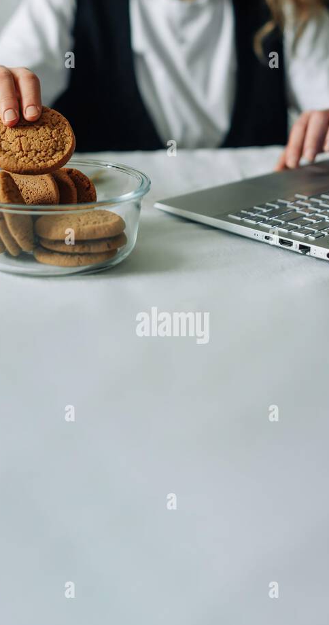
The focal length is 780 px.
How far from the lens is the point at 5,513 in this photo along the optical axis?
1.51ft

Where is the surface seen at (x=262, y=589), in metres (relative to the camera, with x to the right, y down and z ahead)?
(0.06, 0.17, 0.46)

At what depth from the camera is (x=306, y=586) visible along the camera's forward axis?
18.2 inches

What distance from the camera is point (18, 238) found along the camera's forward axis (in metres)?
0.58

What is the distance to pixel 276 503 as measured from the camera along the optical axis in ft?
1.54

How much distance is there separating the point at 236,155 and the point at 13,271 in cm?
53

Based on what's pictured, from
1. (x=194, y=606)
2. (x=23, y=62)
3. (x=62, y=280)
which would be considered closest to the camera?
(x=194, y=606)

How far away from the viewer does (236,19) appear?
64.0 inches

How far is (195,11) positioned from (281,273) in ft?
3.65

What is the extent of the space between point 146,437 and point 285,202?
36cm

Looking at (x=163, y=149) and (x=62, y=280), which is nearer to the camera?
(x=62, y=280)

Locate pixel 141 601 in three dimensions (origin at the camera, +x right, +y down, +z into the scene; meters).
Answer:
(-0.01, 0.17, 0.46)

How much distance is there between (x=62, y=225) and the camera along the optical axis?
1.87ft

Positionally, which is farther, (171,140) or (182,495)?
(171,140)

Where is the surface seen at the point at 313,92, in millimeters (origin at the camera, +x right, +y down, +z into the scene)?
(302, -445, 1596)

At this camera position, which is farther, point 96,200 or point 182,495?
point 96,200

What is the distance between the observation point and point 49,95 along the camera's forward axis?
1542 millimetres

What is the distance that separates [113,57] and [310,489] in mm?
1257

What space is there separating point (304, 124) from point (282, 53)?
0.71m

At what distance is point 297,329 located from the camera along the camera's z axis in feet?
1.79

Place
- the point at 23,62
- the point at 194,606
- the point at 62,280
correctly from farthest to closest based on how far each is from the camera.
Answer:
the point at 23,62
the point at 62,280
the point at 194,606

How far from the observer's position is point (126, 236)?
0.61 m

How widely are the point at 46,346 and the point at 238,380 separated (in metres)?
0.13
